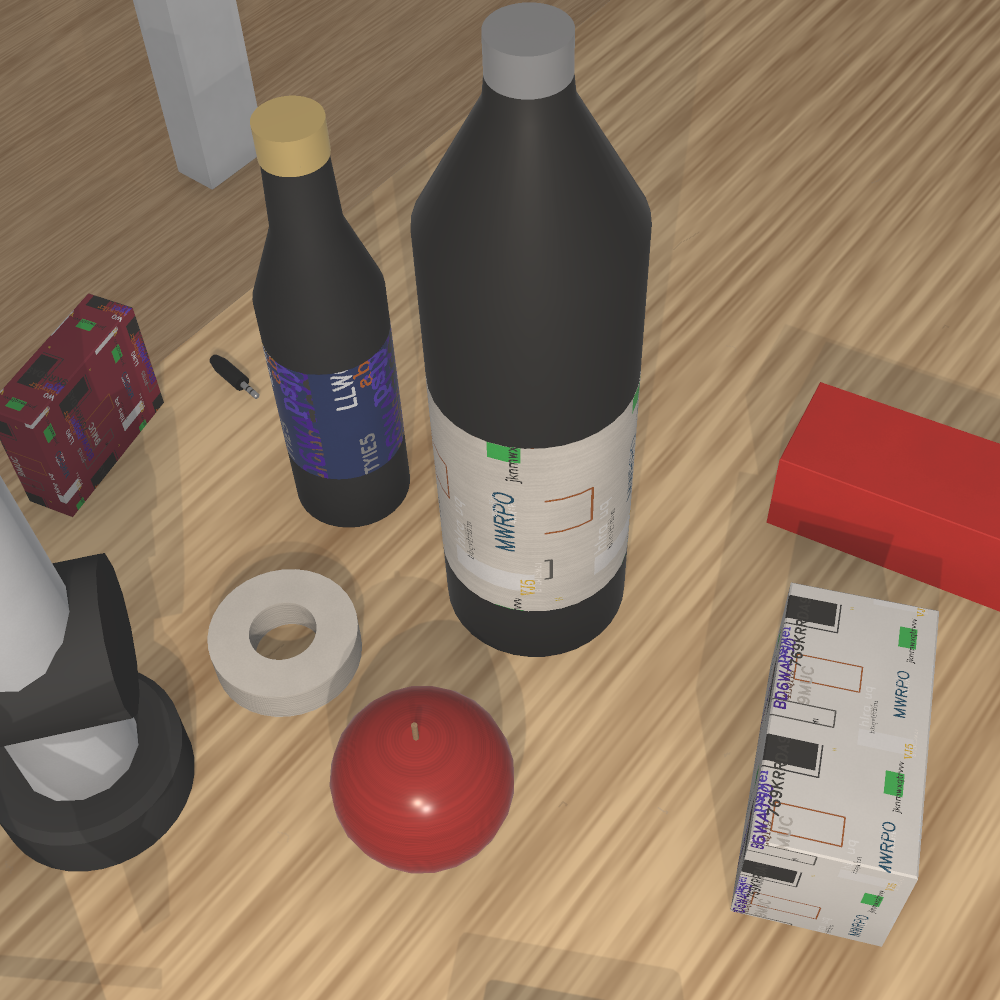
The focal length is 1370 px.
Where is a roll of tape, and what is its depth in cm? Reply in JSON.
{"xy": [300, 672], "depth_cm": 63.1}
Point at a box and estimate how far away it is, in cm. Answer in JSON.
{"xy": [840, 766], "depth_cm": 53.6}
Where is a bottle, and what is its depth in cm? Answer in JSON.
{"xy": [532, 345], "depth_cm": 48.7}
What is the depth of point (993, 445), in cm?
66.0
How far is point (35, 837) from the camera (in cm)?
57.0
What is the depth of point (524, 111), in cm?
44.3
